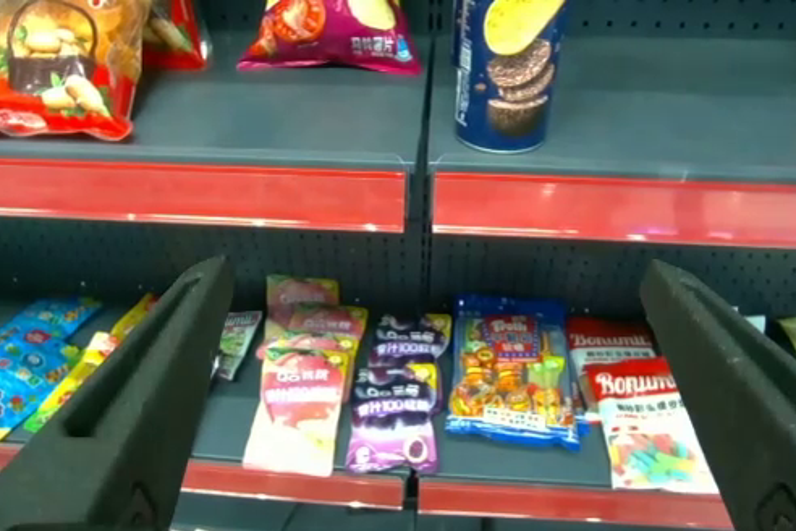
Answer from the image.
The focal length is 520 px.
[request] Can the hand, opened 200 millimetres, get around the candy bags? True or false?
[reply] true
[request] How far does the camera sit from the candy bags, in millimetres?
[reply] 685
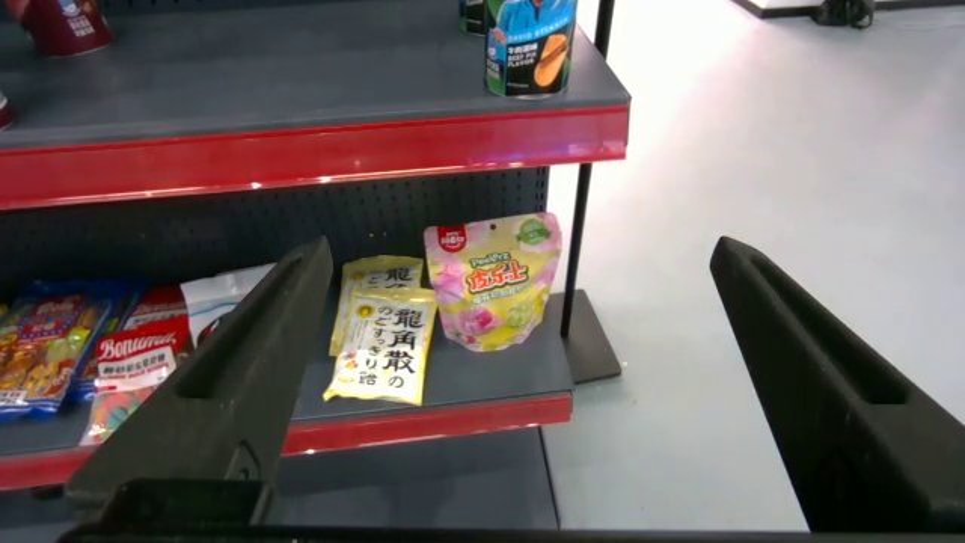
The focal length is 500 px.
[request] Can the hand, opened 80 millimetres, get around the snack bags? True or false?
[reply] false
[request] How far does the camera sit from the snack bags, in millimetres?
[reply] 708
